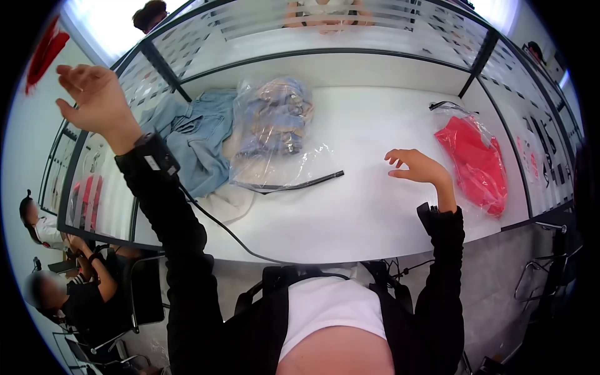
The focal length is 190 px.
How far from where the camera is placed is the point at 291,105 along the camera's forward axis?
422mm

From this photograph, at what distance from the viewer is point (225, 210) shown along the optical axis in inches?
17.09

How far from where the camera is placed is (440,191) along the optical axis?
0.944 ft

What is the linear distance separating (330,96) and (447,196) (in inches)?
15.32

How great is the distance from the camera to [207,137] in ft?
1.365

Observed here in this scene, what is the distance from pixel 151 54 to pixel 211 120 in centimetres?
30.4

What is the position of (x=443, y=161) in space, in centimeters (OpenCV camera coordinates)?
(38.5, -6.4, 38.7)

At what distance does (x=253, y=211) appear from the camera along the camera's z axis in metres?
0.430

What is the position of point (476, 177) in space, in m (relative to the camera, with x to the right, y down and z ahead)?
(0.458, -0.021, 0.322)

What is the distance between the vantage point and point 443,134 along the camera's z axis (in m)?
0.403

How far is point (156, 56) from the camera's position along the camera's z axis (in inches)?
13.86

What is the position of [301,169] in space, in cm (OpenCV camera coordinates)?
(1.4, -3.8, 44.7)

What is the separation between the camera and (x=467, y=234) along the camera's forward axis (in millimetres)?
289

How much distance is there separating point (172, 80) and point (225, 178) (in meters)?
0.383

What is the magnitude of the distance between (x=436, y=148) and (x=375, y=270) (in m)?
0.413

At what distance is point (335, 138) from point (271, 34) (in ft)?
1.779

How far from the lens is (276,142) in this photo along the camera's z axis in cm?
40.6
